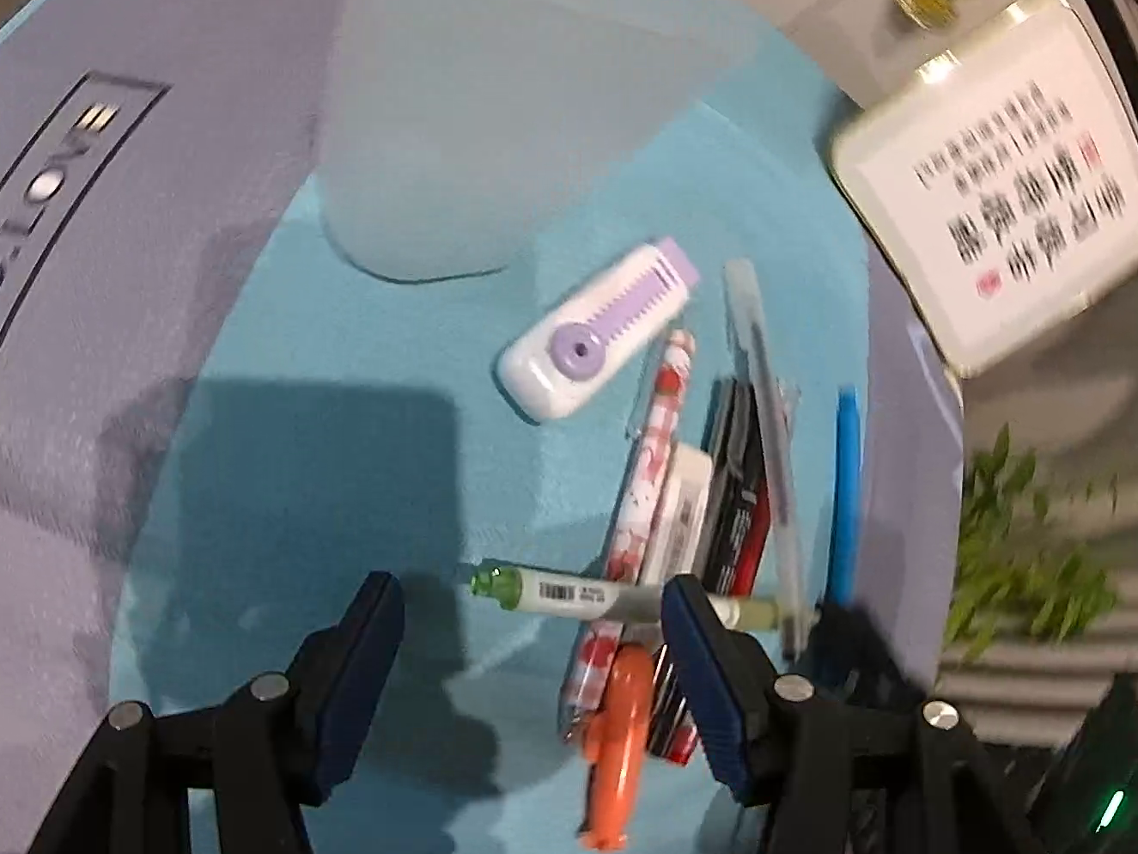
Estimate how far the white-and-purple correction tape at (587, 340) lies from the frosted cup at (439, 108) in the physical scene. Use cm. No need to be exact. Leave out the unit. Answer: 8
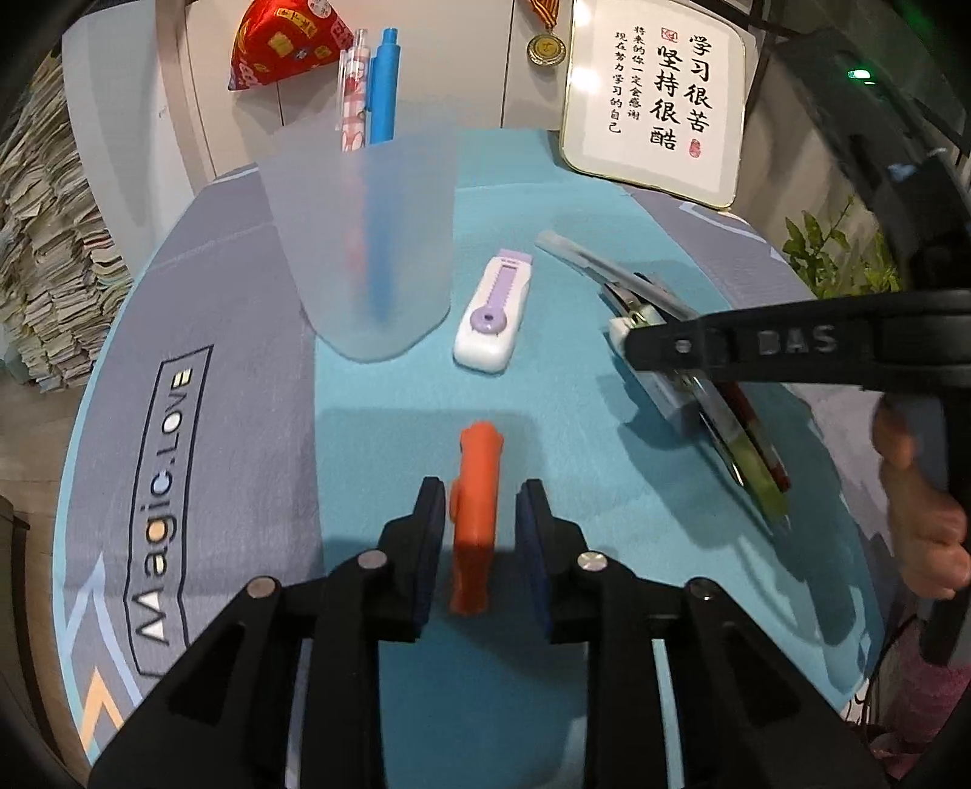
Estimate how far the white correction-tape dispenser at (493, 313) lies from the white framed calligraphy sign at (649, 116) in the physical scene. Use cm. No need to be exact. Leave out the unit. Answer: 29
